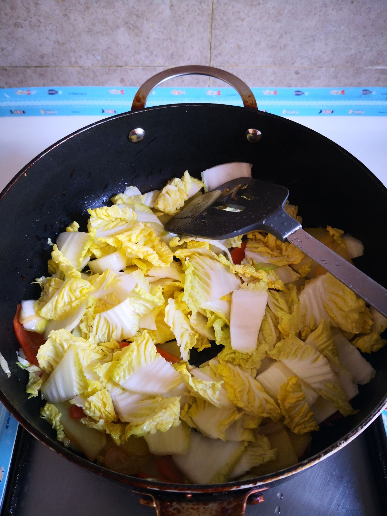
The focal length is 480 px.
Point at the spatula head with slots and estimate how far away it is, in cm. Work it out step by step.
Pixel: (236, 211)
Opposite edges: (168, 221), (284, 205)
Apparent size = √((284 − 168)² + (221 − 205)²) = 117 px
Actual size ≈ 9.9 cm
Distance from the camera = focal length × actual size ÷ apparent size = 480 × 9.9 ÷ 117 = 40.6 cm
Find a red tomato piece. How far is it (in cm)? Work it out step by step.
Pixel: (27, 339)
Opposite edges: (17, 305), (38, 366)
Apparent size = √((38 − 17)² + (366 − 305)²) = 65 px
Actual size ≈ 5.2 cm
Distance from the camera = focal length × actual size ÷ apparent size = 480 × 5.2 ÷ 65 = 38.4 cm
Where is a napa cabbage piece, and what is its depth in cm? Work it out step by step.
Pixel: (312, 370)
Opposite edges: (280, 340), (352, 411)
Apparent size = √((352 − 280)² + (411 − 340)²) = 101 px
Actual size ≈ 7.7 cm
Distance from the camera = focal length × actual size ÷ apparent size = 480 × 7.7 ÷ 101 = 36.6 cm
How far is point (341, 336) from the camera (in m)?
0.392
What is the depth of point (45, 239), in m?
0.423
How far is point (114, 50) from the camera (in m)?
0.463
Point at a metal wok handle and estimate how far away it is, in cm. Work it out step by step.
Pixel: (193, 71)
Opposite edges: (140, 86), (246, 84)
Apparent size = √((246 − 140)² + (86 − 84)²) = 106 px
Actual size ≈ 8.8 cm
Distance from the camera = focal length × actual size ÷ apparent size = 480 × 8.8 ÷ 106 = 39.8 cm
